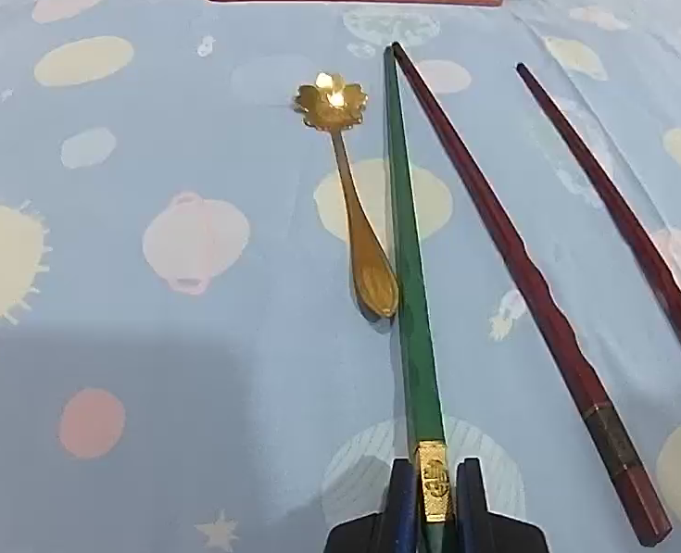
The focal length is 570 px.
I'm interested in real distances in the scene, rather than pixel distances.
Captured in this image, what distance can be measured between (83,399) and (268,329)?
55 millimetres

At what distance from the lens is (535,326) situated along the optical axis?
159 millimetres

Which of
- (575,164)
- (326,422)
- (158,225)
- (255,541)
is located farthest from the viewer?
(575,164)

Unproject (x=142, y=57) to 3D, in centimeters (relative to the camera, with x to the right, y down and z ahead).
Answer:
(-9.9, -10.6, 25.2)

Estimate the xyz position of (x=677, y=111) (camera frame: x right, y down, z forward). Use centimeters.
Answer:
(17.3, -9.2, 25.4)

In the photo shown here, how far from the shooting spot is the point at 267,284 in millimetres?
166

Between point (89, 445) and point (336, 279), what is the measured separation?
8.5 centimetres

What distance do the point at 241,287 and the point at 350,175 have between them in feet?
0.199

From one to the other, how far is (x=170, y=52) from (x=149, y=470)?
0.670 feet

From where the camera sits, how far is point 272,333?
15.5 centimetres

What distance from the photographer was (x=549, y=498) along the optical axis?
4.94 inches

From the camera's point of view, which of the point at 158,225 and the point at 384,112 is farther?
the point at 384,112

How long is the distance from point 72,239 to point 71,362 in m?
0.048

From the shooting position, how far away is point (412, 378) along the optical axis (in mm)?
143

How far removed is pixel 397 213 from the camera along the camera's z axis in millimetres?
185

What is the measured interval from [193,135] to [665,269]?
0.182 metres

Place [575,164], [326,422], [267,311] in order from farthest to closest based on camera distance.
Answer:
[575,164]
[267,311]
[326,422]

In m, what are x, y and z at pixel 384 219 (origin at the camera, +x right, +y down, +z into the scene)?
(0.014, -0.019, 0.186)

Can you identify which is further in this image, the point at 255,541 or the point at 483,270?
the point at 483,270

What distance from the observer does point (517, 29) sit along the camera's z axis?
295 mm

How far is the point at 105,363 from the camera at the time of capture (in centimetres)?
14.7

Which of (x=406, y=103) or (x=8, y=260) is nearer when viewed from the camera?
(x=8, y=260)

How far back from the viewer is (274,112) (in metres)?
0.224
